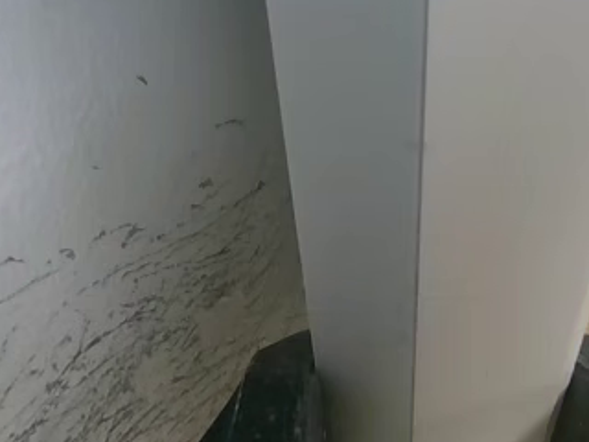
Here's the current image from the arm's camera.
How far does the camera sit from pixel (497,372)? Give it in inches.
2.9 in
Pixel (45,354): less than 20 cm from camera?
yep
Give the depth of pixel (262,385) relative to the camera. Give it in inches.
3.1 in
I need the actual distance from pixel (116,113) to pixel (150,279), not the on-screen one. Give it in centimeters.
2.3 cm
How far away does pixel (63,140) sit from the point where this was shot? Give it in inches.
3.1 in
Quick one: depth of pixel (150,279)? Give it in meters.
0.096 m
